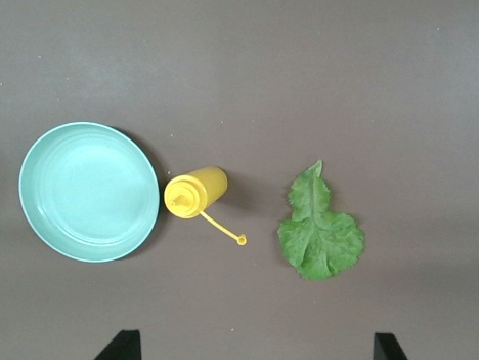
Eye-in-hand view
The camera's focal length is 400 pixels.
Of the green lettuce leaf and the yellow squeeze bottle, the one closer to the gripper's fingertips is the yellow squeeze bottle.
